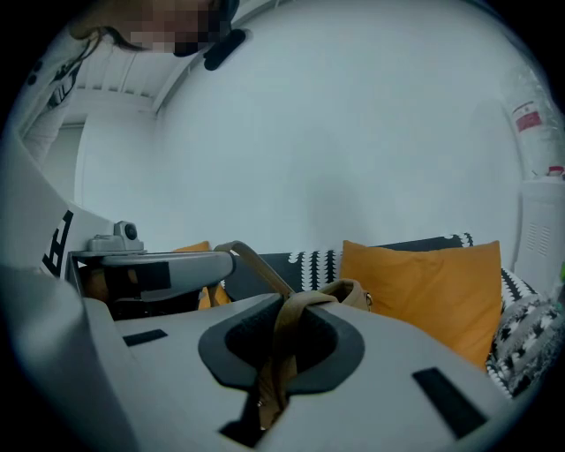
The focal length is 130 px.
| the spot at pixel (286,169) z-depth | 24.5 in. |
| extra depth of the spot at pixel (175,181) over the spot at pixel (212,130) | 14.0 in. |
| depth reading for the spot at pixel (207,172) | 34.9 in. |
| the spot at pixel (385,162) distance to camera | 17.0 in. |
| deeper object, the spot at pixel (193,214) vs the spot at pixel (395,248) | The spot at pixel (193,214). |
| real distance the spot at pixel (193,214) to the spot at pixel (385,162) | 53.9 in. |
